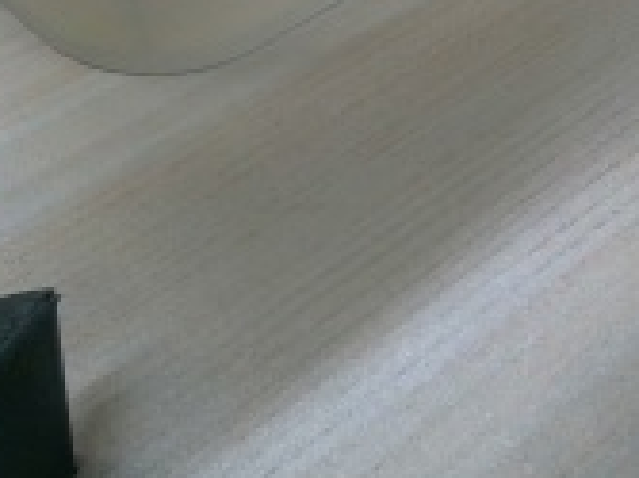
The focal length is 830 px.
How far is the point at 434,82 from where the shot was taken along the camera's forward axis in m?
0.135

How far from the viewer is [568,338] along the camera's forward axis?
0.111 metres

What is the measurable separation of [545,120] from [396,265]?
3.6 centimetres

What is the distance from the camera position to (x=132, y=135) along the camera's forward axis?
0.128 metres

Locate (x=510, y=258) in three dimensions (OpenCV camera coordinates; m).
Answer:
(0.027, 0.003, 0.118)

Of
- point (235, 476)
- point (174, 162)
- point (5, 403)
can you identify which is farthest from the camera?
point (174, 162)

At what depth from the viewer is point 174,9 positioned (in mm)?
124

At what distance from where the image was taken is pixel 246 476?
101mm

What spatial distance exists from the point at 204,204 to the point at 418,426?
0.045m

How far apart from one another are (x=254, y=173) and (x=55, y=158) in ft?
0.099

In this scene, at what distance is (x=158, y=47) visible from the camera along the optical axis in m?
0.130

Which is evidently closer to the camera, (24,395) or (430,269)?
(24,395)

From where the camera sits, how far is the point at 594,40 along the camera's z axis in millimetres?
140

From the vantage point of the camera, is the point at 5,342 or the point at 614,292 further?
the point at 614,292

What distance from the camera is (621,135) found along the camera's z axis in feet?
0.425

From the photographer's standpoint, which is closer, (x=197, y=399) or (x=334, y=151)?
(x=197, y=399)

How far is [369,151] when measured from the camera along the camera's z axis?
127mm

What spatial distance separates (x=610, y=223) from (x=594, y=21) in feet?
0.135

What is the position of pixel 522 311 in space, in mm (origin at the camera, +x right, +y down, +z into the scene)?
(28, 10, 113)

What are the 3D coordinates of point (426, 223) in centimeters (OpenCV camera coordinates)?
(1.6, -0.2, 12.1)

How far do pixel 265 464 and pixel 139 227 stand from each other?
4.0 cm

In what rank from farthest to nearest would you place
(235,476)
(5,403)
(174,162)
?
(174,162)
(235,476)
(5,403)
